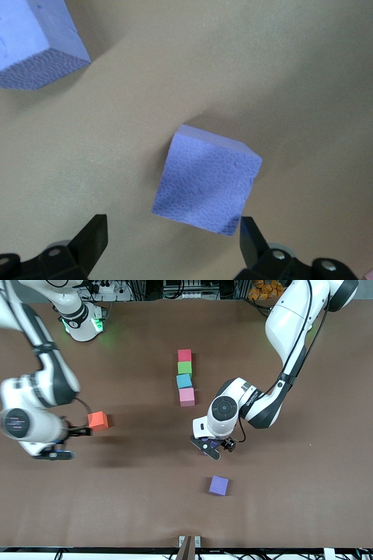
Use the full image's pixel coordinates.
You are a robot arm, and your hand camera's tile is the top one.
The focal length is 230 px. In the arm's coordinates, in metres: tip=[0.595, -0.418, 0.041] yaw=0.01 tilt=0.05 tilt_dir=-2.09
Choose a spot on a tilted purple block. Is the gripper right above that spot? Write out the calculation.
Tilted purple block: pixel (207, 179)
Spot straight below the gripper: (178, 201)
Gap right in the image ≈ 0.023 m
Gap up in the image ≈ 0.040 m
Image right, in the arm's axes = (cos(yaw), sin(yaw)) = (cos(0.01), sin(0.01)) = (1.000, 0.010)
Image up, in the arm's axes = (-sin(yaw), cos(yaw)) = (-0.010, 1.000)
Move = gap right * image right + gap up * image up = 0.023 * (1.000, 0.010) + 0.040 * (-0.010, 1.000) = (0.023, 0.040) m
Goal = tip + move = (0.595, -0.418) + (0.023, 0.040) = (0.618, -0.378) m
Distance to move = sqrt(0.023^2 + 0.040^2) = 0.046 m
Lined up (within 0.02 m)? 0.046 >= 0.02, so no
